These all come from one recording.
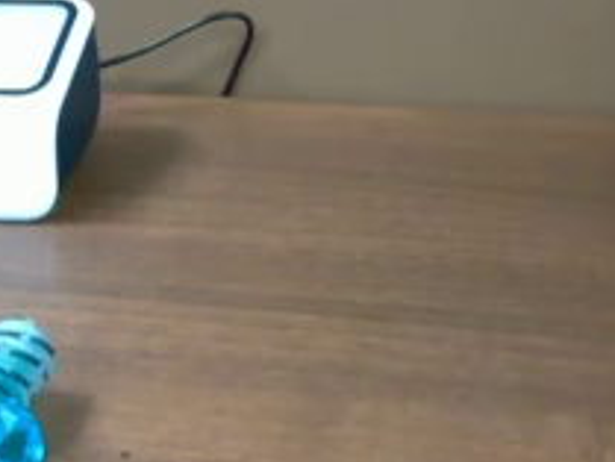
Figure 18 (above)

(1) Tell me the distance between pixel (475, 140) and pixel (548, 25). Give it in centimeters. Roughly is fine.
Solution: Estimated: 9 centimetres.
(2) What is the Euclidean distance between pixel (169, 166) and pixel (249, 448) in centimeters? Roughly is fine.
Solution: The distance is about 23 centimetres.
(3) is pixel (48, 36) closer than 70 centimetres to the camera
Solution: yes
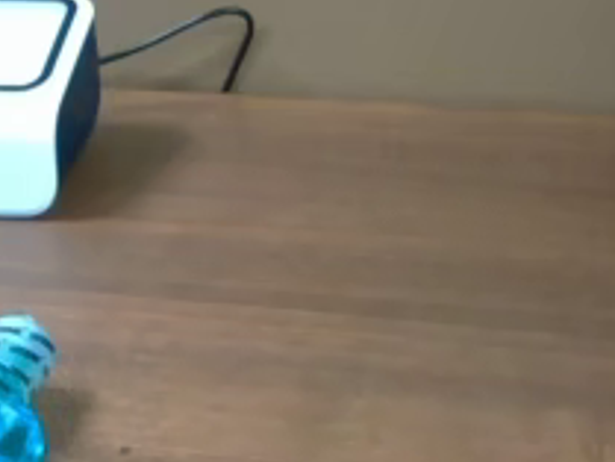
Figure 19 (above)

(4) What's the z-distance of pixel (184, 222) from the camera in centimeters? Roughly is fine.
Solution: The depth is 50 centimetres.
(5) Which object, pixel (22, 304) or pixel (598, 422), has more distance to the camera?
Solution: My answer is pixel (22, 304).
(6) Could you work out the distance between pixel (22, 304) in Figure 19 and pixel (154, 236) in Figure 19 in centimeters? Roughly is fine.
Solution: roughly 8 centimetres
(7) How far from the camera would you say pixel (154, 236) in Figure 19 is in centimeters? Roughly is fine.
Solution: The depth is 49 centimetres.
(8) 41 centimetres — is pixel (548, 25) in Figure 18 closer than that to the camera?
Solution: no
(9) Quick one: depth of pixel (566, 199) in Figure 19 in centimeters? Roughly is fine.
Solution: Around 52 centimetres.
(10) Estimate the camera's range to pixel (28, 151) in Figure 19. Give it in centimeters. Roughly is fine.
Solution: About 49 centimetres from the camera.
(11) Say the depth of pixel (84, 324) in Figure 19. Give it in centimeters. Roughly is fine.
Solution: 43 centimetres, roughly.
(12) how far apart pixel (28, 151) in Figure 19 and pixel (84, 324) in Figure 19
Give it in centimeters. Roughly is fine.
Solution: It's about 11 centimetres.
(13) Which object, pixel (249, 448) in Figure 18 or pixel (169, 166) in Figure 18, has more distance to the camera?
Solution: Probably pixel (169, 166) in Figure 18.
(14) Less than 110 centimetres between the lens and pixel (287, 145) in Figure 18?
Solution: yes
